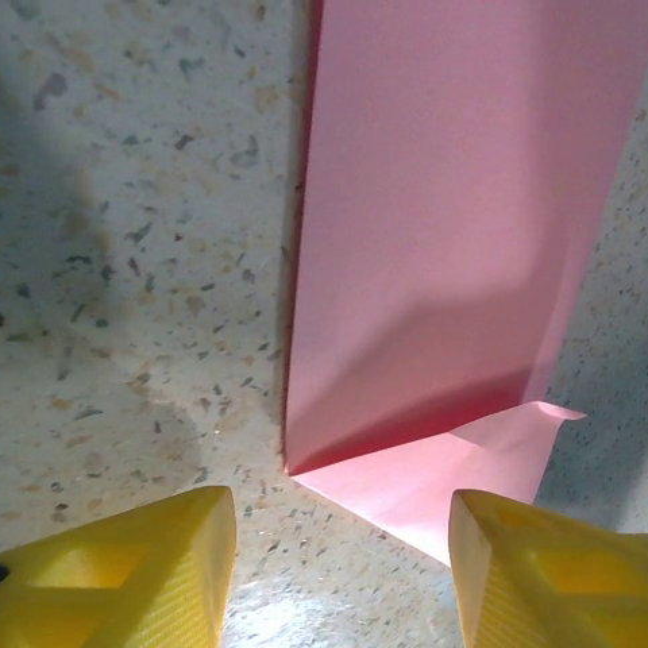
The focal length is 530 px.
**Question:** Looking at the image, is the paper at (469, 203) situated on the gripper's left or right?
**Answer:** Right

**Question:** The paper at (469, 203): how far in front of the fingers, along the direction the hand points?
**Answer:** 47 millimeters

